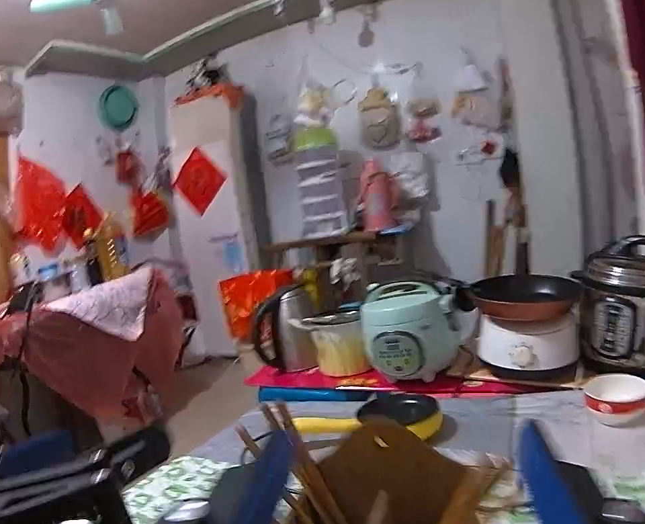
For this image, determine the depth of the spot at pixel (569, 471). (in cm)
8.5
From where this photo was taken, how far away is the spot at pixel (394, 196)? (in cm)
215.7
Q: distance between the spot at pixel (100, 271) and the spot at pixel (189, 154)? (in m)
1.088
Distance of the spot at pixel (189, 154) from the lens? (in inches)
100.7
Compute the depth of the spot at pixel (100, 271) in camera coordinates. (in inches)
69.1
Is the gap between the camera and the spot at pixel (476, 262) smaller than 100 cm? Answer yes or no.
no
